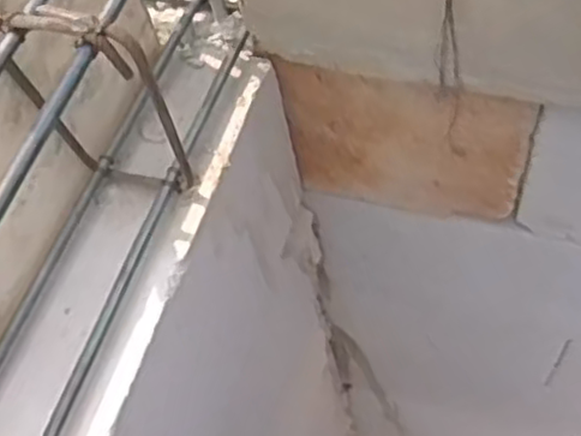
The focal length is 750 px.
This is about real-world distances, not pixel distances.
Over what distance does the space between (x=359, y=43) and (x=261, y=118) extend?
9.2cm

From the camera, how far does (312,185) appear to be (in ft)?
2.19

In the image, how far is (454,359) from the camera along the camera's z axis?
100.2 cm

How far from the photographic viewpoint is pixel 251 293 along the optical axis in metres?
0.59

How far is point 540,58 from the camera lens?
42.8 centimetres

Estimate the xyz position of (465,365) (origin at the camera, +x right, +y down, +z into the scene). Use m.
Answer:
(0.235, 0.197, 1.007)

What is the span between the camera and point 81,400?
1.365 feet

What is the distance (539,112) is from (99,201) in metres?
0.29

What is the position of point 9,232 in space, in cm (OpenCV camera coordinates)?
(-15.0, 0.7, 42.6)

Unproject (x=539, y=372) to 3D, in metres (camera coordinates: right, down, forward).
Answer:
(0.320, 0.198, 0.955)

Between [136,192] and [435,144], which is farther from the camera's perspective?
[435,144]

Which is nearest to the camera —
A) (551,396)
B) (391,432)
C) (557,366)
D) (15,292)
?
(15,292)

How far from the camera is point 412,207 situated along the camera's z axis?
25.73 inches

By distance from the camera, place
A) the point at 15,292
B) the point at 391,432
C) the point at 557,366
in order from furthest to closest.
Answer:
1. the point at 391,432
2. the point at 557,366
3. the point at 15,292

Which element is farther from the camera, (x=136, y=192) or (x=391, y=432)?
(x=391, y=432)

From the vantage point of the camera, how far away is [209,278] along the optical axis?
1.643 ft

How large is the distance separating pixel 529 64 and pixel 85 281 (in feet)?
0.95

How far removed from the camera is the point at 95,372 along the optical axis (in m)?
0.42

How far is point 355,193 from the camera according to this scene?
2.165ft

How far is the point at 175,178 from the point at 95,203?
0.173 ft

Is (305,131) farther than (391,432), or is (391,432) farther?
(391,432)

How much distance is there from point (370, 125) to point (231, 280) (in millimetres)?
154

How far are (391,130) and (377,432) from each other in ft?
3.44
